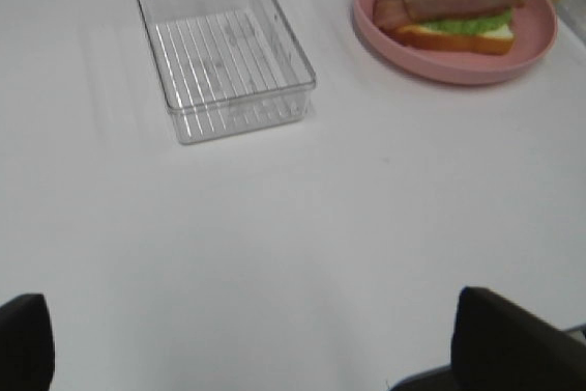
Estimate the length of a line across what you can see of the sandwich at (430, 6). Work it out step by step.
Physical size ≈ 13.8 cm
Edge pixels: (375, 2), (511, 12)
Size in pixels = sqrt((511 - 375)^2 + (12 - 2)^2) = 136 px
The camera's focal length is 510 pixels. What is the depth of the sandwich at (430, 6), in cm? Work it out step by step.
Depth = focal length * physical size / size in pixels = 510 * 13.8 / 136 = 51.8 cm
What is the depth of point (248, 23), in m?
0.563
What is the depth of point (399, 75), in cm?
52.2
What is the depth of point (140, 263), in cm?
39.4
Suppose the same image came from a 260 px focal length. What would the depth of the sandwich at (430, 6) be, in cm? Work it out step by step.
Depth = focal length * physical size / size in pixels = 260 * 13.8 / 136 = 26.4 cm
